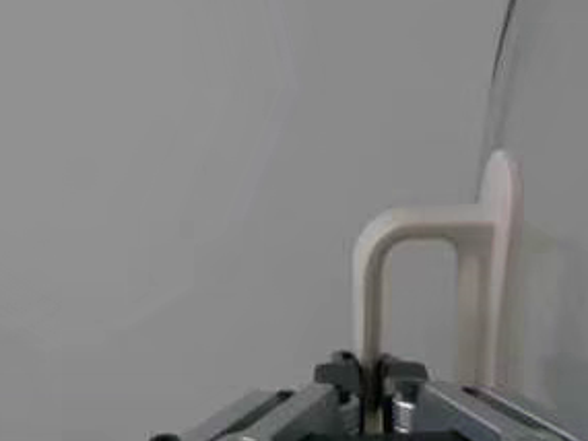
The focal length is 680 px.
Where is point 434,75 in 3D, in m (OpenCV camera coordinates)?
(0.108, -0.111, 0.511)

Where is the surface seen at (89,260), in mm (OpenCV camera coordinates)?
(-172, 34, 585)

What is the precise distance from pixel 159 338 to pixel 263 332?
9.2cm

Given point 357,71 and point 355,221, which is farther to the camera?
point 355,221

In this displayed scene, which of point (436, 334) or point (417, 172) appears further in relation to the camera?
point (436, 334)

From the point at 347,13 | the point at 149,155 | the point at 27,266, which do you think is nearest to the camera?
the point at 347,13

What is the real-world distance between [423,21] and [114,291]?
34.0cm

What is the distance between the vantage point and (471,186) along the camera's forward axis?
53.6 cm

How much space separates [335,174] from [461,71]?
0.413 ft

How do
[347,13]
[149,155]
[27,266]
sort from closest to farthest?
1. [347,13]
2. [149,155]
3. [27,266]

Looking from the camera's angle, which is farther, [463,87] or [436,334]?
[436,334]

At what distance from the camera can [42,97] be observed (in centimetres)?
54.3

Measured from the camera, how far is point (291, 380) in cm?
60.7

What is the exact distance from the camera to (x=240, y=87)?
0.527 meters

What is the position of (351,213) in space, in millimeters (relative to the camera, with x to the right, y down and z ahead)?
(48, -6, 552)

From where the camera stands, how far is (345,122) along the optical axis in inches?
20.81

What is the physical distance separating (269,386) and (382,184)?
21.2cm

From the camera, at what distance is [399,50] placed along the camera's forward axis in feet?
1.665

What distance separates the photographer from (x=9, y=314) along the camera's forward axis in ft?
1.999

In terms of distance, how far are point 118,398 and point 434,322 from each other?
293mm

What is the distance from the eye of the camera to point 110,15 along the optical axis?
518 millimetres

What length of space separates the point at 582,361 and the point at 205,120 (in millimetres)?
383

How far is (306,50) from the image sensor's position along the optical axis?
51.3cm
